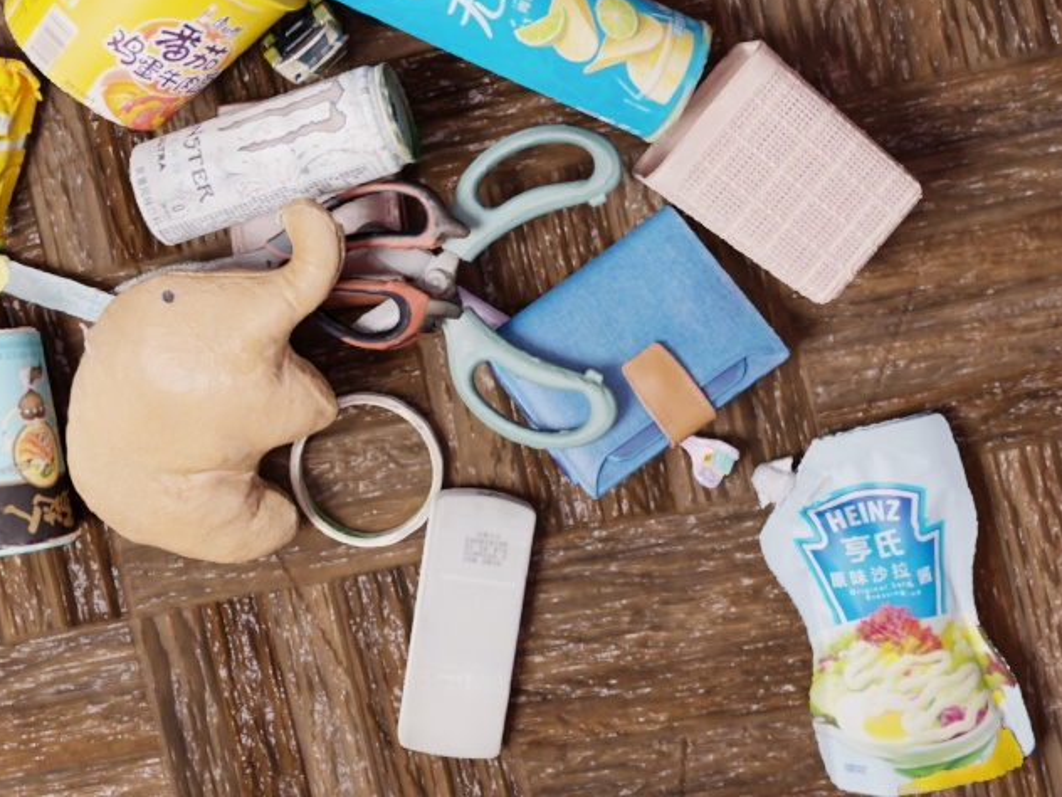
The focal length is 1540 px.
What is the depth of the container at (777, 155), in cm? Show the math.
Edge pixels: (691, 98), (878, 250)
Physical size parallel to the image plane ≈ 12.4 cm
Size in pixels = √((878 − 691)² + (250 − 98)²) = 241 px
Depth = focal length × physical size / size in pixels = 1540 × 12.4 / 241 = 79.2 cm
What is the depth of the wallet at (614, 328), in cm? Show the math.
Edge pixels: (531, 426), (731, 277)
Physical size parallel to the image plane ≈ 13.2 cm
Size in pixels = √((731 − 531)² + (426 − 277)²) = 249 px
Depth = focal length × physical size / size in pixels = 1540 × 13.2 / 249 = 81.6 cm
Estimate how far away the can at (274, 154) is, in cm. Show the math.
Edge pixels: (136, 198), (410, 111)
Physical size parallel to the image plane ≈ 15.2 cm
Size in pixels = √((410 − 136)² + (198 − 111)²) = 287 px
Depth = focal length × physical size / size in pixels = 1540 × 15.2 / 287 = 81.6 cm
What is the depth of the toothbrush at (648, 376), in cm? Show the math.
Edge pixels: (462, 289), (722, 481)
Physical size parallel to the image plane ≈ 17.7 cm
Size in pixels = √((722 − 462)² + (481 − 289)²) = 323 px
Depth = focal length × physical size / size in pixels = 1540 × 17.7 / 323 = 84.4 cm
